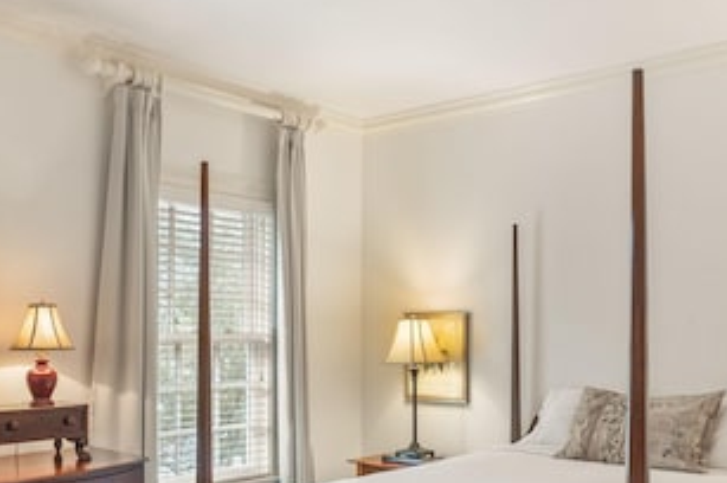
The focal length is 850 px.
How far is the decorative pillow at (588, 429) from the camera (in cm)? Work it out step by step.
Opposite edges: (592, 387), (592, 461)
True span ≈ 31.3 cm
Span in pixels = 461 - 387 = 74 px
Distance from the camera = focal length * true span / span in pixels = 850 * 31.3 / 74 = 359.5 cm
